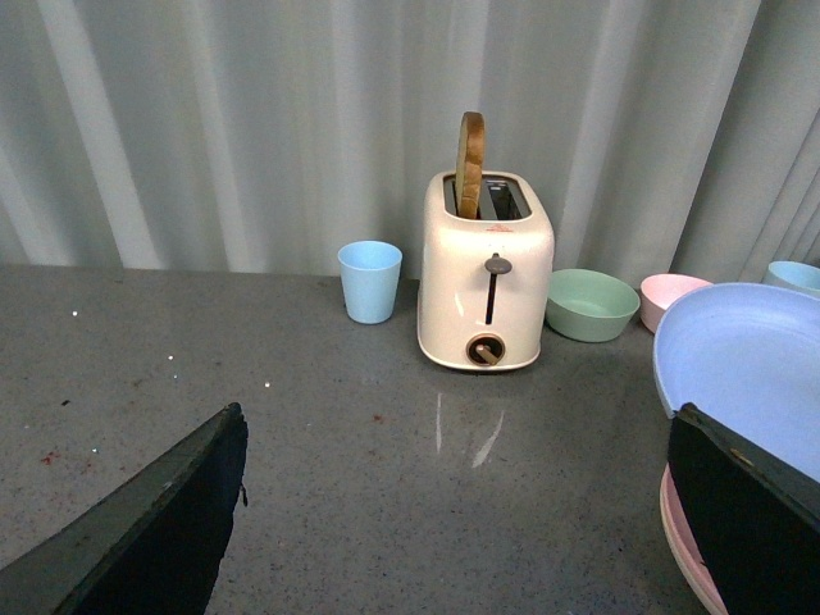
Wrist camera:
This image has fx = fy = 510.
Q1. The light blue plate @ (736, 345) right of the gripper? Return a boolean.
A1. true

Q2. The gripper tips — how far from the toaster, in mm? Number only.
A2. 388

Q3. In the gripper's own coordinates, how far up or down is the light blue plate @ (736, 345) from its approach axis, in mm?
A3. 138 down

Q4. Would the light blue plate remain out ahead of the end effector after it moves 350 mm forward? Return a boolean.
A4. false

